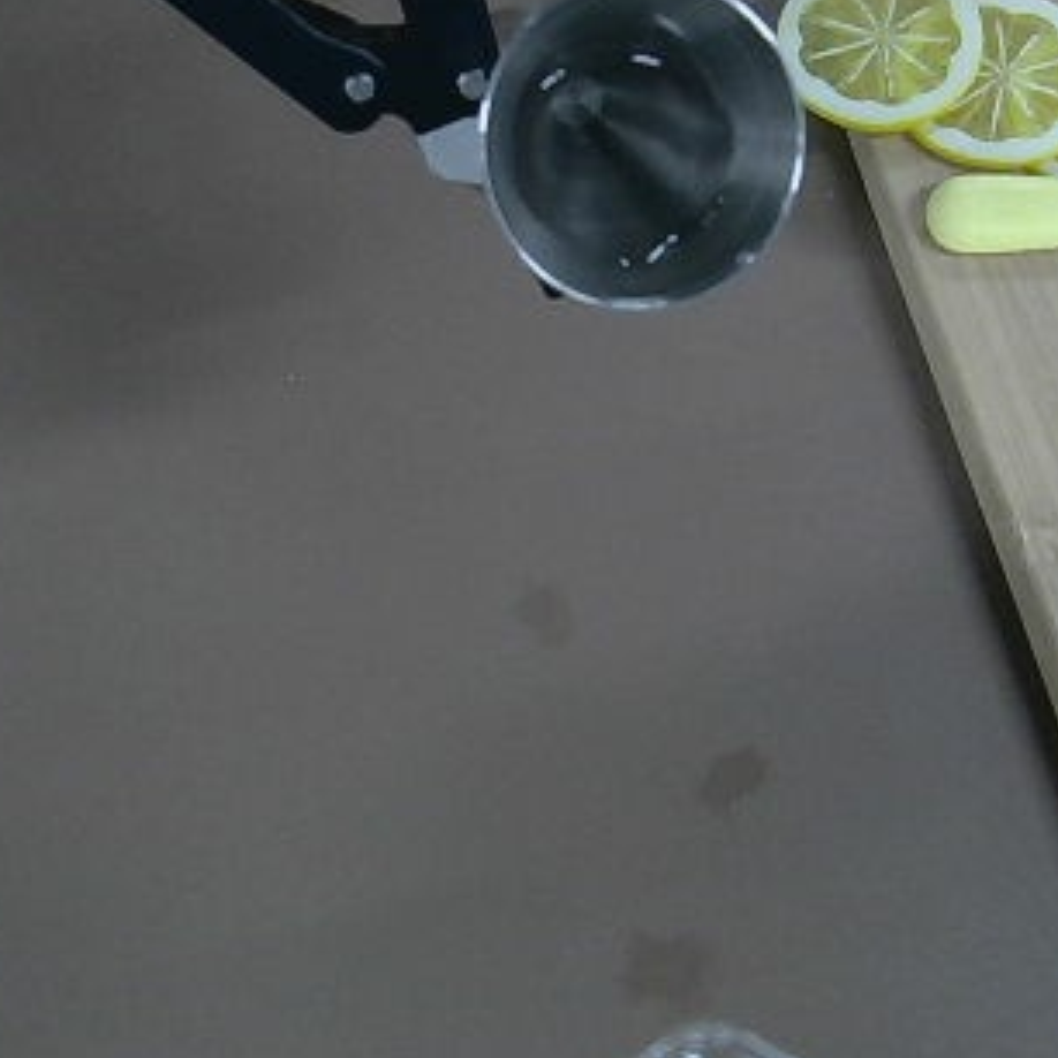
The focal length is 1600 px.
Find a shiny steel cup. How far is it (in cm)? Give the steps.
Location: (637, 115)
Edge pixels: (495, 211), (783, 67)
Size in pixels = sqrt((783 - 495)^2 + (211 - 67)^2) = 322 px
Real size ≈ 4.8 cm
Distance = focal length * real size / size in pixels = 1600 * 4.8 / 322 = 23.9 cm
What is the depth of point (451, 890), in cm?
41.6
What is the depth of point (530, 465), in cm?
44.9
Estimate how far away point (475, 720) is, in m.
0.428
